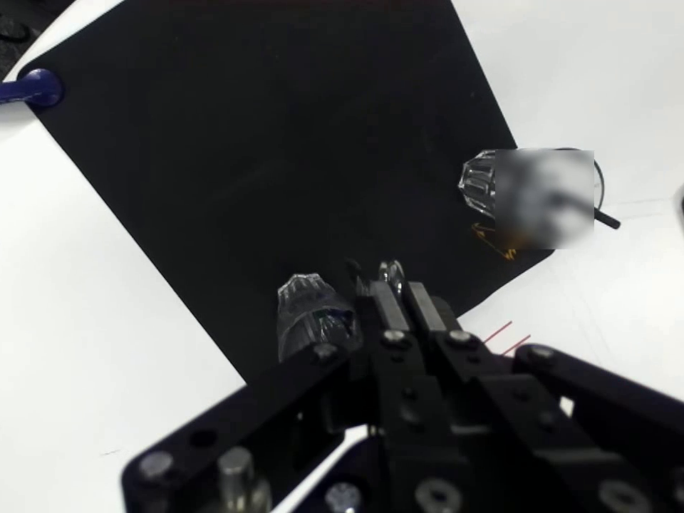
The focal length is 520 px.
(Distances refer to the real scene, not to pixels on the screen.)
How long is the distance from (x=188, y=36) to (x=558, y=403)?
442 mm

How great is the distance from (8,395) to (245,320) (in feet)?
0.810

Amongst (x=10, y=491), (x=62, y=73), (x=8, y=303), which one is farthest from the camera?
(x=10, y=491)

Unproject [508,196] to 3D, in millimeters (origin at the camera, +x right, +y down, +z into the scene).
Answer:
(138, -50, 441)

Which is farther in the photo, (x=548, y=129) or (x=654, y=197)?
(x=654, y=197)

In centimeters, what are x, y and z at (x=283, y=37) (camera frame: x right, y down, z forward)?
(-5.3, -19.6, 46.1)

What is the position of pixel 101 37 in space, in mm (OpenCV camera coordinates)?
(-204, -186, 428)

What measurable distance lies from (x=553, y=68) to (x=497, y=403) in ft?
1.674

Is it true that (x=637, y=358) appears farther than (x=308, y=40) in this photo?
Yes

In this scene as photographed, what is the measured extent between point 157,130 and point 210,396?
279mm

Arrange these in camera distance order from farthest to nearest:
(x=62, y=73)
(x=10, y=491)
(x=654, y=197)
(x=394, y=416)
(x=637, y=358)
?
(x=637, y=358) > (x=654, y=197) > (x=10, y=491) > (x=62, y=73) > (x=394, y=416)

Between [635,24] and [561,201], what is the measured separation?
24.4 cm

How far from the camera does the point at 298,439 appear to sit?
0.116 m

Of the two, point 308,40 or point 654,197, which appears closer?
point 308,40

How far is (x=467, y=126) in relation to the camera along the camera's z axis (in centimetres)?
52.2

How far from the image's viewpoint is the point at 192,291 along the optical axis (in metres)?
0.508

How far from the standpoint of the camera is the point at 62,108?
0.437 meters

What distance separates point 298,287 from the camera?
48.8cm

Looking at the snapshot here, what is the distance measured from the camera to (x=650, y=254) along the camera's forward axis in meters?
0.615

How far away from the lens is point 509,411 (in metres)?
0.098

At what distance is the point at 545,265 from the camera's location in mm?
589

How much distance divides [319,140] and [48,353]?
0.339m

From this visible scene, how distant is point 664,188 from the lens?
0.594 m
